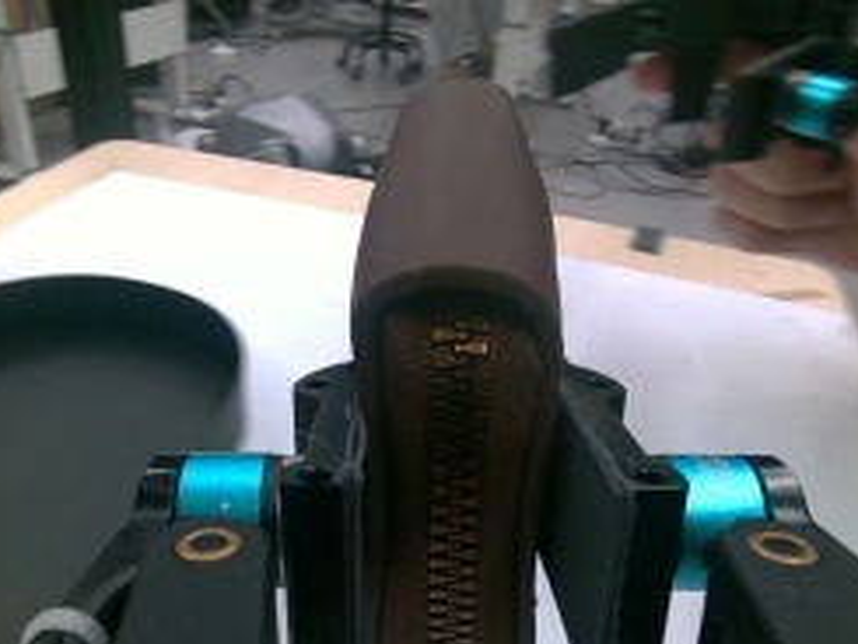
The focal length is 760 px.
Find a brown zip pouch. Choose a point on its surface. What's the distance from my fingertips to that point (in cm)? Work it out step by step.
Where the fingertips would meet: at (453, 433), depth ≈ 11.2 cm
Brown zip pouch: at (453, 316), depth ≈ 8.0 cm
Ahead = object depth − fingertip depth = 8.0 − 11.2 = -3.2 cm
Right of the fingertips ≈ -0.3 cm
Down from the fingertips ≈ -1.3 cm
Total distance = √(ahead² + right² + down²) = √((-3.2)² + (-0.3)² + (-1.3)²) = 3.5 cm
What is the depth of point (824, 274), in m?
0.52
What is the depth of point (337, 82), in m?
3.15
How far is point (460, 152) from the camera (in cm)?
10.2
